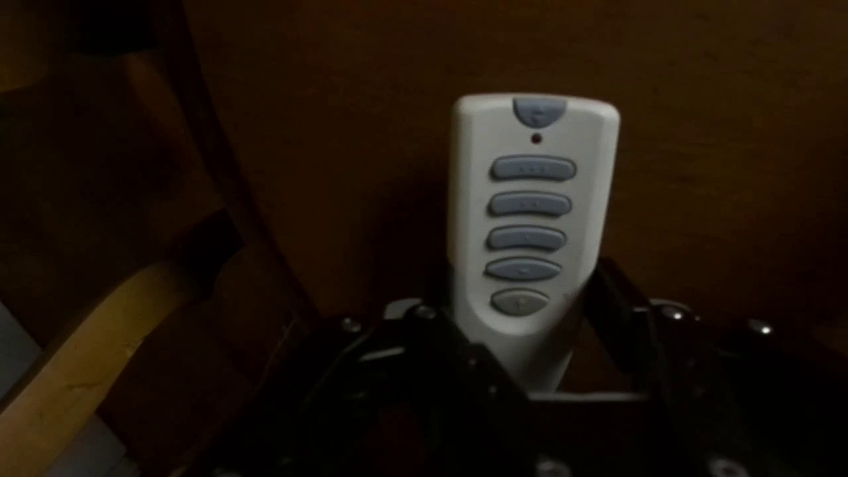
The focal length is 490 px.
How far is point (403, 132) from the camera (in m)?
0.182
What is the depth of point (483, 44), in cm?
16.6
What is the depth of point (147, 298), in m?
0.277
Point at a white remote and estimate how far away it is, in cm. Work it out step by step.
Location: (529, 218)
Edge pixels: (447, 234), (599, 251)
Span in pixels = sqrt((599 - 447)**2 + (251 - 234)**2) = 153 px
Real span ~ 4.6 cm
Distance from the camera = focal length * real span / span in pixels = 490 * 4.6 / 153 = 14.7 cm
